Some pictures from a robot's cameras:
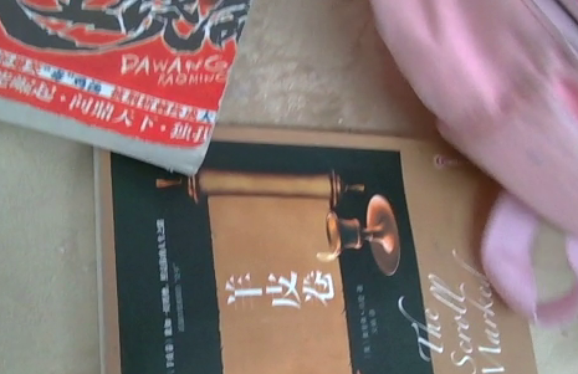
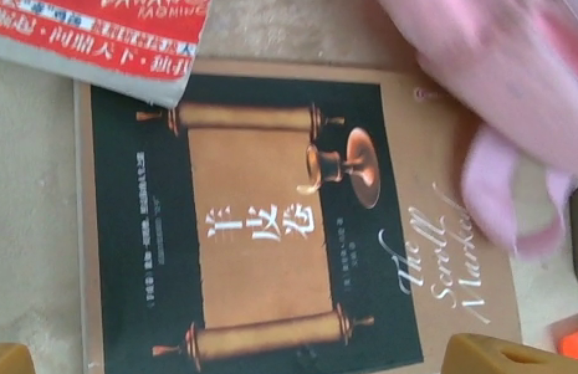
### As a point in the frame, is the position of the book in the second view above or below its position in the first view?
Above.

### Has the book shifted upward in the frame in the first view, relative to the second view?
No.

